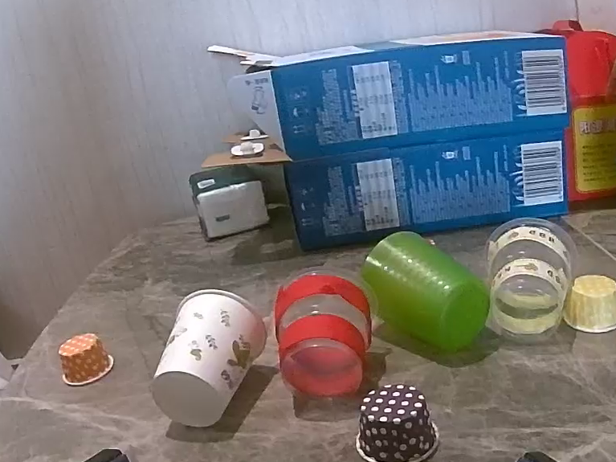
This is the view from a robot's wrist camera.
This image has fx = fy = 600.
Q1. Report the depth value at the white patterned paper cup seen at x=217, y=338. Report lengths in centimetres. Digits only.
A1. 39.6

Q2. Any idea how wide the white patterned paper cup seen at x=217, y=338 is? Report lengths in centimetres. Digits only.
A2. 5.7

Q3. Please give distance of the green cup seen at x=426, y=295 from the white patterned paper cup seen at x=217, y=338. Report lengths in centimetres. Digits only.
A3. 14.7

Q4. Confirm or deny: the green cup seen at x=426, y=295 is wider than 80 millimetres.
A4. no

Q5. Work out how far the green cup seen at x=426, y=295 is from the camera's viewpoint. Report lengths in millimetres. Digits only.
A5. 413

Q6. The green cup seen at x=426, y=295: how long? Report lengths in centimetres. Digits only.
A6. 10.0

